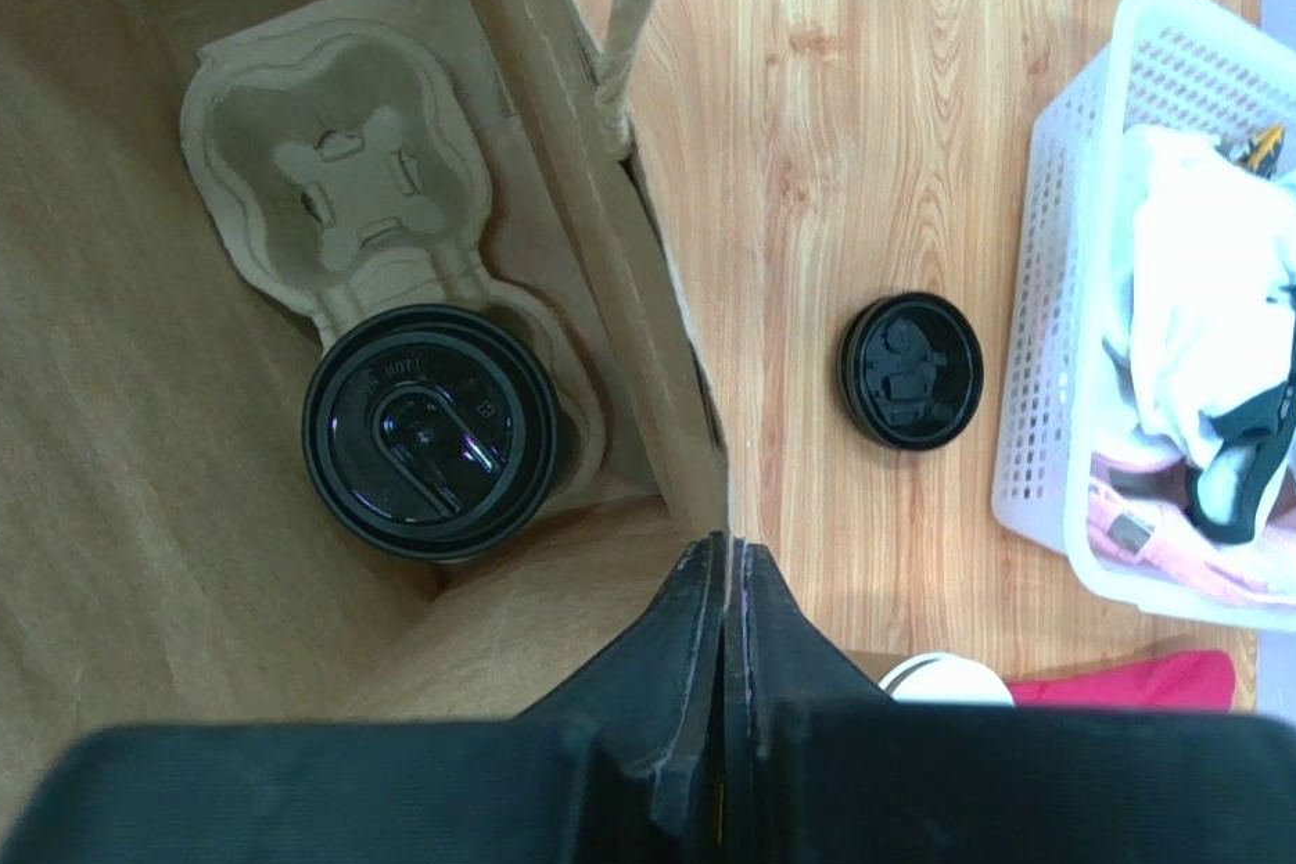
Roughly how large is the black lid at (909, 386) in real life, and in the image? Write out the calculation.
Real span ≈ 8.8 cm
Edge pixels: (909, 293), (909, 450)
Span in pixels = 450 − 293 = 157 px
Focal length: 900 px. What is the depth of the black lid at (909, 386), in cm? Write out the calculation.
Distance = focal length × real span / span in pixels = 900 × 8.8 / 157 = 50.4 cm
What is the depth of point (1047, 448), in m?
0.503
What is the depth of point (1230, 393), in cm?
53.3
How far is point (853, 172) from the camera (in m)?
0.531
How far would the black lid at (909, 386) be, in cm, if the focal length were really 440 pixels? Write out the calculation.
Distance = focal length × real span / span in pixels = 440 × 8.8 / 157 = 24.7 cm
